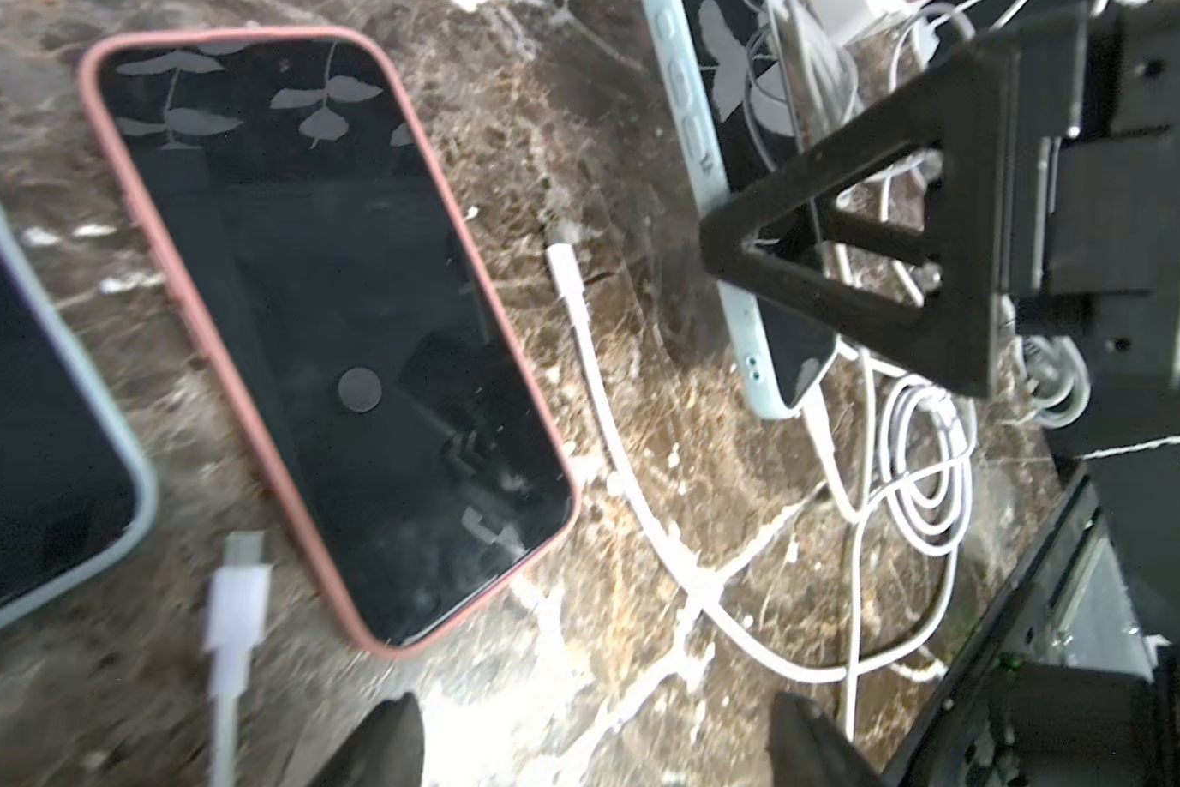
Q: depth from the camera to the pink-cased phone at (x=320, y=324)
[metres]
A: 0.146 metres
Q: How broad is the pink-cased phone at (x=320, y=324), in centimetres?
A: 7.5 centimetres
